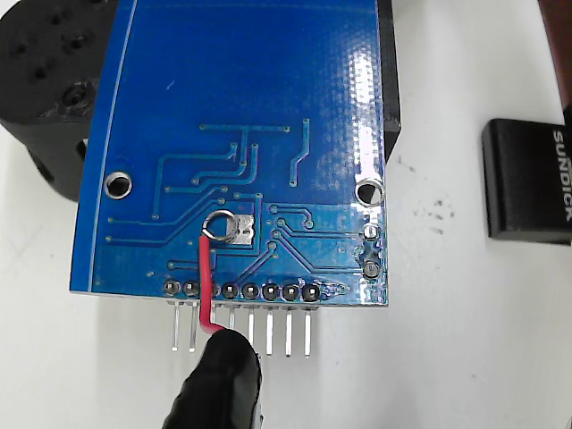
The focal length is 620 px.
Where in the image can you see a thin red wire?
(205,282)

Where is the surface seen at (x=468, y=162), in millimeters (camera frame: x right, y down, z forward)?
(70, -22, 251)

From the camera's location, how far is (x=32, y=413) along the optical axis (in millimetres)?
207

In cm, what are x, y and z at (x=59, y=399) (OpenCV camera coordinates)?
(-9.4, 7.2, 21.0)

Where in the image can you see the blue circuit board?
(249, 90)

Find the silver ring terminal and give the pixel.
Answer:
[220,228]

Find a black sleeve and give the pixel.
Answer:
(220, 379)

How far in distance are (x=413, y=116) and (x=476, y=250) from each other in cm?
6.3

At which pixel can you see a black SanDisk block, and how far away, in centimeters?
(527,180), 23.9 centimeters

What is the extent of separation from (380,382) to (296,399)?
0.104ft

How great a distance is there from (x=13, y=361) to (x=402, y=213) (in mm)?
168

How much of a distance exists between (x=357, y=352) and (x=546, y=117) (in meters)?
0.14

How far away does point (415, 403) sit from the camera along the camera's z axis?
21.8 cm

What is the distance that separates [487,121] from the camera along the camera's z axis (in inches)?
10.18

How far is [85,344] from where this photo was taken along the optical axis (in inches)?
8.60

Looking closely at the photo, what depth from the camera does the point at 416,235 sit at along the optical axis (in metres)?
0.24

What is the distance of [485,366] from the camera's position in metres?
0.22

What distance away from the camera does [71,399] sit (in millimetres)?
211

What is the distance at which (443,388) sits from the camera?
22.0 centimetres
